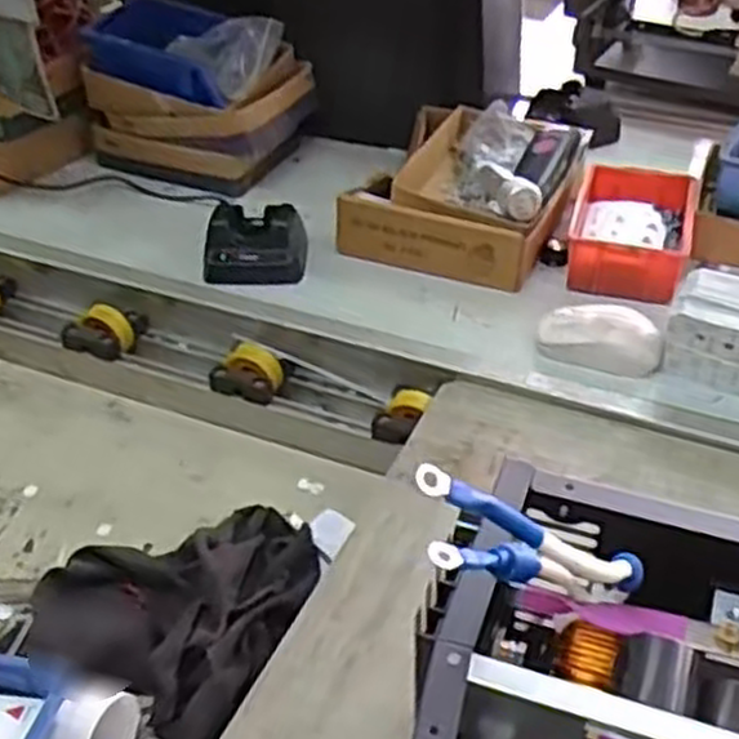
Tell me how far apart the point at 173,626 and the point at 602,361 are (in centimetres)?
35.9

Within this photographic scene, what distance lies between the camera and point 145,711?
59.9cm

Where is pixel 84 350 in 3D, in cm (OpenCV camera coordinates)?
(-24.4, -1.6, 83.3)

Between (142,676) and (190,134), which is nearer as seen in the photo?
(142,676)

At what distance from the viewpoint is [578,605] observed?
42.3 cm

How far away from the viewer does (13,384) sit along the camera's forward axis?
85.8 cm

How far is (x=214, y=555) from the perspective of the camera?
2.140ft

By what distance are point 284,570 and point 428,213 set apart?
0.35 metres

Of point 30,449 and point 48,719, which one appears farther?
point 30,449

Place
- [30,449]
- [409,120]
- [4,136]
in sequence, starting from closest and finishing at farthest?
[30,449], [4,136], [409,120]

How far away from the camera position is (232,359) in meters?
0.79

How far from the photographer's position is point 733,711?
0.38 m

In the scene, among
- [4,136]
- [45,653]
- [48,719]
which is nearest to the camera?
[48,719]

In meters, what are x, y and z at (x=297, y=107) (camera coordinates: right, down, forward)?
(-0.072, -0.262, 0.975)

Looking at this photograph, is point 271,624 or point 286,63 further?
point 286,63

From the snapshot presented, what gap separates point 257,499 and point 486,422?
0.19m

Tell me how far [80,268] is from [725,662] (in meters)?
0.71

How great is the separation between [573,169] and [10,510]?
0.56 m

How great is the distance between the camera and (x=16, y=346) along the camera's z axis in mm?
874

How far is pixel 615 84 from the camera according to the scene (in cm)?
117.2

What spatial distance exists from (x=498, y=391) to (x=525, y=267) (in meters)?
0.15

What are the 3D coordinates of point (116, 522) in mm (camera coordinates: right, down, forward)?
(-192, 117, 737)

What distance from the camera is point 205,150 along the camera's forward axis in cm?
93.0
